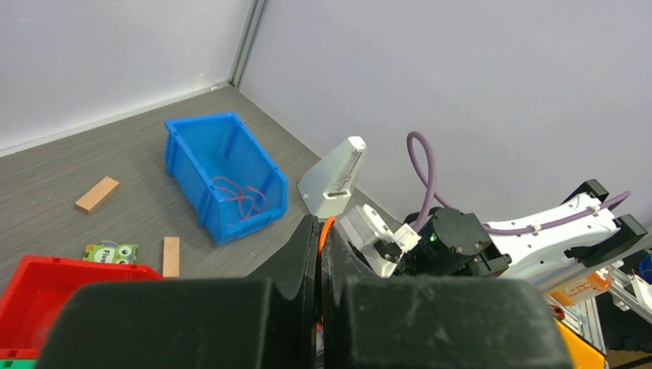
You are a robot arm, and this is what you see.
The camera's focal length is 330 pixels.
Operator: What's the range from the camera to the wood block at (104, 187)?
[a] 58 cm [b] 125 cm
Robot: [a]
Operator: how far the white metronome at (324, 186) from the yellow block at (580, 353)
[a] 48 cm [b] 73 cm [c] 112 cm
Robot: [b]
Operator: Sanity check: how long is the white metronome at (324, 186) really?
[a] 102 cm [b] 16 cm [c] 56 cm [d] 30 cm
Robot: [b]
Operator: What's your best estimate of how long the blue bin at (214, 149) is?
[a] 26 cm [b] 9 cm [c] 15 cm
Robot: [a]
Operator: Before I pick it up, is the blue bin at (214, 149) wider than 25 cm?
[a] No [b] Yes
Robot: [a]
